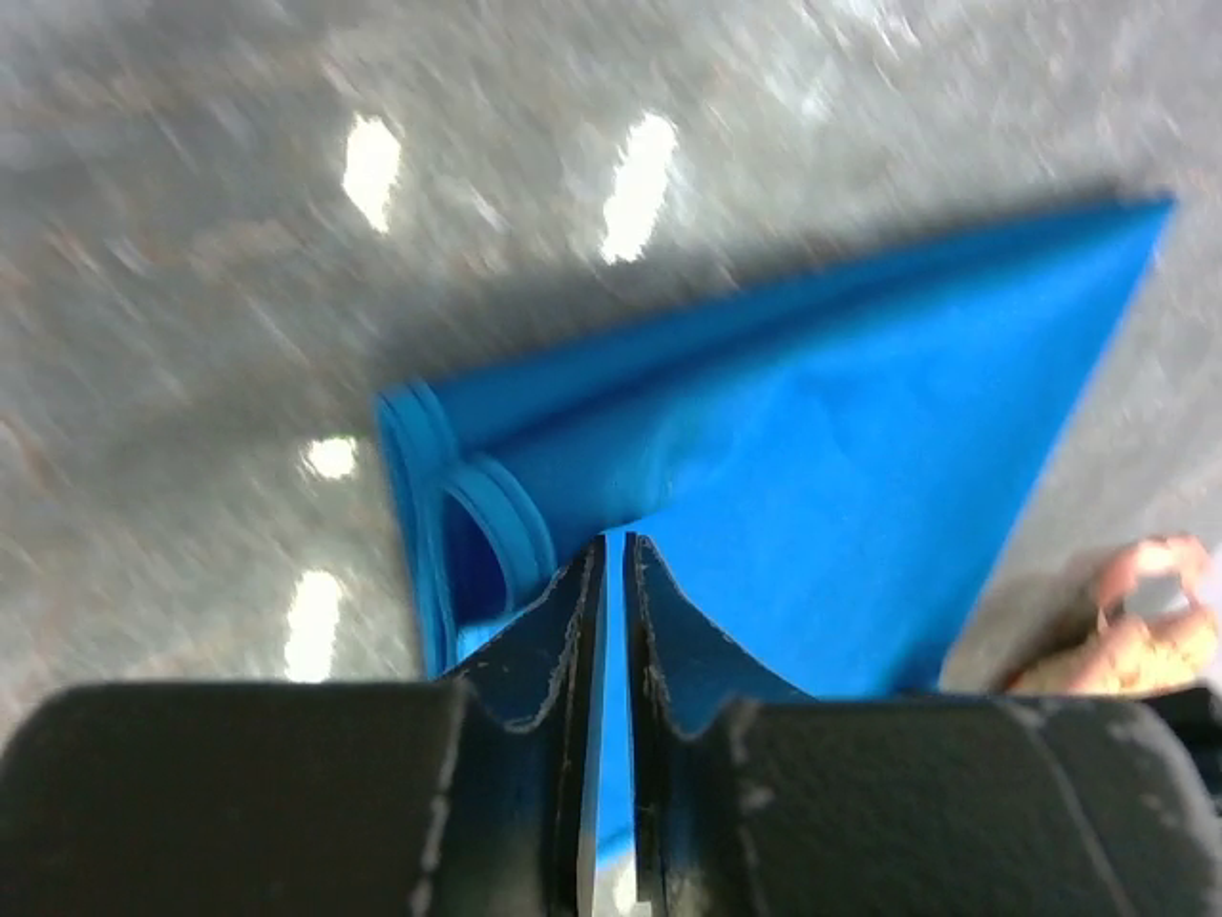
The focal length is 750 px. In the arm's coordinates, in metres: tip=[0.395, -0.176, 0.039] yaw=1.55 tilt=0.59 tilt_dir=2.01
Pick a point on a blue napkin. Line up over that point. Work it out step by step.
Blue napkin: pixel (825, 440)
Spot straight below the gripper: (580, 516)
Gap right in the image ~ 0.089 m
Gap up in the image ~ -0.020 m (measured in the arm's xy plane; from this camera angle, the point appears above the landing spot)
Image right, in the arm's axes = (cos(yaw), sin(yaw)) = (cos(1.55), sin(1.55)) = (0.021, 1.000)
Image up, in the arm's axes = (-sin(yaw), cos(yaw)) = (-1.000, 0.021)
Move = gap right * image right + gap up * image up = 0.089 * (0.021, 1.000) + (-0.020) * (-1.000, 0.021) = (0.022, 0.089) m
Goal = tip + move = (0.395, -0.176) + (0.022, 0.089) = (0.417, -0.087) m
Length of the move = sqrt(0.022**2 + 0.089**2) = 0.092 m
Lined up before moving (within 0.02 m)? 0.092 >= 0.02, so no
